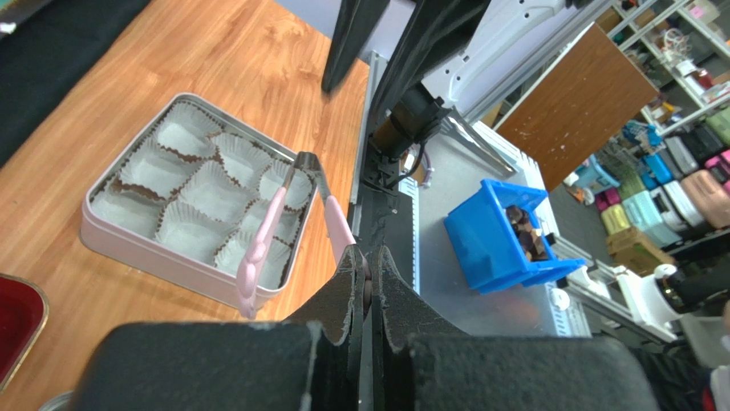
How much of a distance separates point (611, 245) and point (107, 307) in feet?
12.689

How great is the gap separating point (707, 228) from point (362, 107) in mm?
3734

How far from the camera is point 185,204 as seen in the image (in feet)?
1.167

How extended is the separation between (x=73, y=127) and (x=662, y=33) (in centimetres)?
505.1

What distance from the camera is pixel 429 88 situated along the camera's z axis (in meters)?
0.533

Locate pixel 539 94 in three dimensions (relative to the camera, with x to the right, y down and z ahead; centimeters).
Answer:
(104.2, -70.4, 226.1)

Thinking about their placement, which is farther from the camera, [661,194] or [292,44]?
[661,194]

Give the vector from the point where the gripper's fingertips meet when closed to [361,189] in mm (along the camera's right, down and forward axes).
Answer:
(-12, -49, 422)

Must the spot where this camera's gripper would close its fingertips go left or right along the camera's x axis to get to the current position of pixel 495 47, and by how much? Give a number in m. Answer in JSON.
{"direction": "right", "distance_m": 0.165}

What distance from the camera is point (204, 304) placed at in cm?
35.5

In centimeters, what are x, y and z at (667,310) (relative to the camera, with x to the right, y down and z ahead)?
(68.7, 23.3, 84.6)

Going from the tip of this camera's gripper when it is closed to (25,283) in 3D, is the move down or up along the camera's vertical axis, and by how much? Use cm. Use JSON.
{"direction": "down", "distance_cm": 3.6}

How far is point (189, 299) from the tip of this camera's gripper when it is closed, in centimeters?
27.1

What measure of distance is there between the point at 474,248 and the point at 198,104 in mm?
438

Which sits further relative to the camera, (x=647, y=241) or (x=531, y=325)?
(x=647, y=241)

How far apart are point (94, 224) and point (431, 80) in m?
0.433

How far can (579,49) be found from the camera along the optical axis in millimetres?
2083

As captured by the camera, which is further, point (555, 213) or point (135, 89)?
point (555, 213)

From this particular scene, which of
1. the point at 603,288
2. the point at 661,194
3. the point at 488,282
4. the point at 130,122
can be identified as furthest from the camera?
the point at 661,194

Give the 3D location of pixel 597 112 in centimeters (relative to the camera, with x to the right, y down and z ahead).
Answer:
(142.9, -60.9, 230.8)

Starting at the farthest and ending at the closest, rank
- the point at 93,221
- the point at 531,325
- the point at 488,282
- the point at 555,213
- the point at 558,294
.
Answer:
the point at 555,213
the point at 558,294
the point at 531,325
the point at 488,282
the point at 93,221

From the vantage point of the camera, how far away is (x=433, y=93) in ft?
1.748

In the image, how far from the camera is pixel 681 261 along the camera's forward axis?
343.0cm

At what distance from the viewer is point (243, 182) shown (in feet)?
1.356

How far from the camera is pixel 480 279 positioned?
580mm

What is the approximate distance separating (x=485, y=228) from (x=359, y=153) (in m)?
0.234

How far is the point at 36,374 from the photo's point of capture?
10.39 inches
